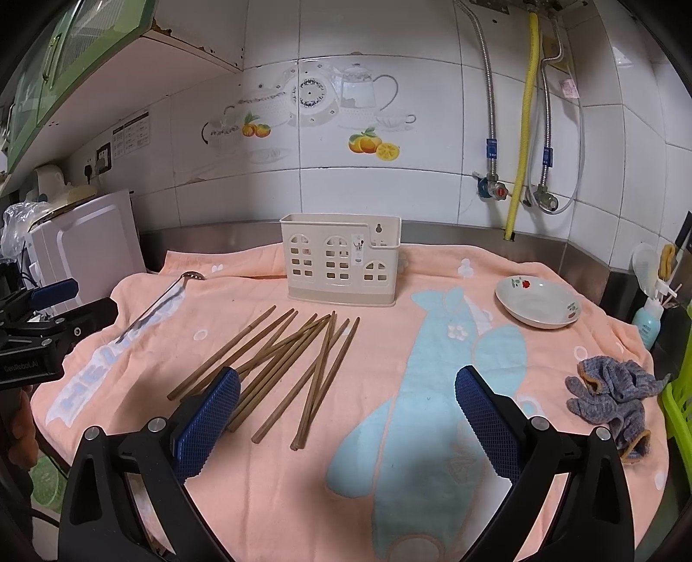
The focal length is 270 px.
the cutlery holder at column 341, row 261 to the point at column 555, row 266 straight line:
52.7cm.
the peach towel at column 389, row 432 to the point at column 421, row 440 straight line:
3.3cm.
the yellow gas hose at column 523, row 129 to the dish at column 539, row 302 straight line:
34.7cm.
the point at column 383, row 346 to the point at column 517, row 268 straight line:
36.2cm.
